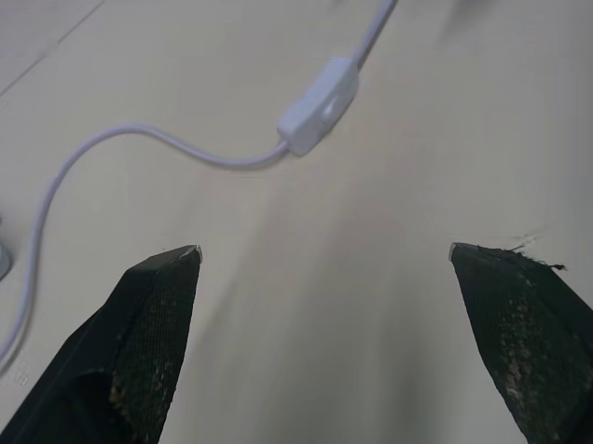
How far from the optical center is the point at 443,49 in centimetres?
22.7

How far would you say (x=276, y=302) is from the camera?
17.2cm

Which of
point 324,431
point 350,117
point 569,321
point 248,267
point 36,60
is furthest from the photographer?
point 36,60

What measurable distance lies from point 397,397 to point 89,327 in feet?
0.385

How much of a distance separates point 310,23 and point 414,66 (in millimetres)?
84

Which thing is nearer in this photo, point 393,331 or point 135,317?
point 135,317

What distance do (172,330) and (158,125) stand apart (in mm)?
189

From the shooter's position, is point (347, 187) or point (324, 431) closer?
point (324, 431)

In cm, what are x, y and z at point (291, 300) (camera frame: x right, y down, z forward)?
(-0.2, 3.7, 17.2)

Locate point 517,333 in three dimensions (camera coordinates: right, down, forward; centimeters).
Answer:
(4.4, 2.2, 7.2)

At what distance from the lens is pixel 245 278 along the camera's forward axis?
181mm

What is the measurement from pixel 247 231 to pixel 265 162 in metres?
0.044

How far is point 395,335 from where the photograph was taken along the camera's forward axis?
15.1cm

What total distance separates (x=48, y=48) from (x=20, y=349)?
251 millimetres

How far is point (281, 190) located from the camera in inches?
7.91

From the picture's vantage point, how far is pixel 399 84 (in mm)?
221

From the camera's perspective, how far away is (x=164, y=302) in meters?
0.076

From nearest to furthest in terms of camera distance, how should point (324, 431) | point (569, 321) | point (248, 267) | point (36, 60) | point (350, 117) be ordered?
point (569, 321), point (324, 431), point (248, 267), point (350, 117), point (36, 60)

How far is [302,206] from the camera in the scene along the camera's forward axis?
194 millimetres

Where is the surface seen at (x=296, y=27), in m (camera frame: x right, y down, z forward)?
(0.000, -0.139, 0.260)

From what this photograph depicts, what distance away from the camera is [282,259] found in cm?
18.2

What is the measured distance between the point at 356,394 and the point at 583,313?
3.97 inches

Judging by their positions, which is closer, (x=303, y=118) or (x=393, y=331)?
(x=393, y=331)
